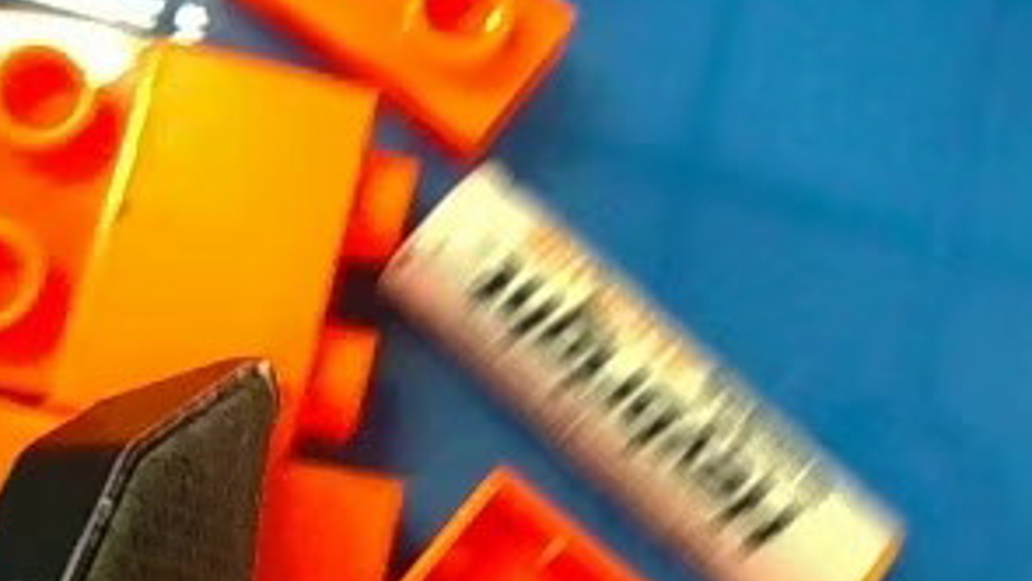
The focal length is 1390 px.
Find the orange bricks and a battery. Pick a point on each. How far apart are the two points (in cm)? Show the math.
Orange bricks: at (57, 155), depth ≈ 11.2 cm
Battery: at (638, 400), depth ≈ 11.7 cm
Gap across the image ≈ 5.2 cm
Depth gap = 11.7 - 11.2 = 0.5 cm
Total distance = √(gap across the image² + depth gap²) = √(5.2² + 0.5²) = 5.2 cm
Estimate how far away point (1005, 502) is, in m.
0.129
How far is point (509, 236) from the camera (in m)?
0.119
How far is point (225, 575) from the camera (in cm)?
8.8
